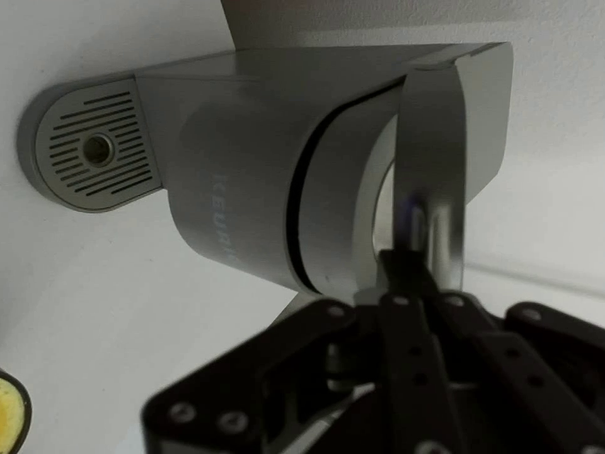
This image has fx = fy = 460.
(1) What distance is there between point column 214, row 302 and point column 282, row 244 in mm?
Solution: Best guess: 385 mm.
(2) What distance is there between point column 234, row 257 and point column 277, row 20 in mm?
Solution: Best guess: 569 mm.
(3) What distance is there between point column 285, row 252 and point column 604, row 69 in mm?
Solution: Best guess: 495 mm.
(4) Tell me how far into the scene point column 277, row 20 sits, measured from the camera. (in mm)
Solution: Point column 277, row 20 sits about 710 mm away.
